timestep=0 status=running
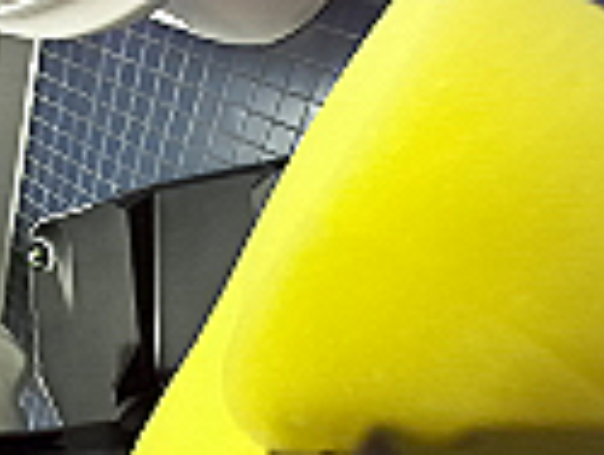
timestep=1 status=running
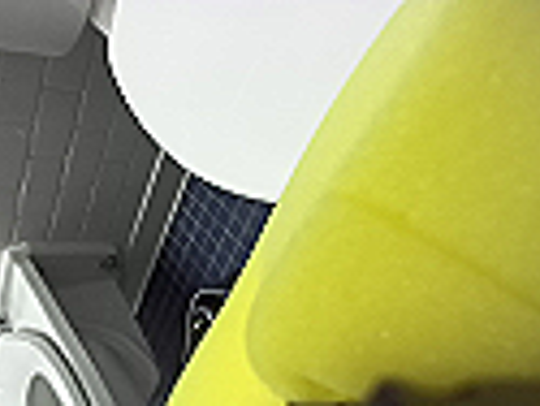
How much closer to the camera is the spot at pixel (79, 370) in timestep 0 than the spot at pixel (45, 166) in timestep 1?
9.6 in
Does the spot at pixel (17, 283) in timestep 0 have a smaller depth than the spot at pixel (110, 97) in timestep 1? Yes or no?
no
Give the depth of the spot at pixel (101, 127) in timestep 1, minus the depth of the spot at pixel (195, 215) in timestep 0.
12.6 in
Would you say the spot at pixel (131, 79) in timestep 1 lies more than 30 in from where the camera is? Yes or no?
no
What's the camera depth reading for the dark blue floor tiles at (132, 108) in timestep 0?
about 33.9 in
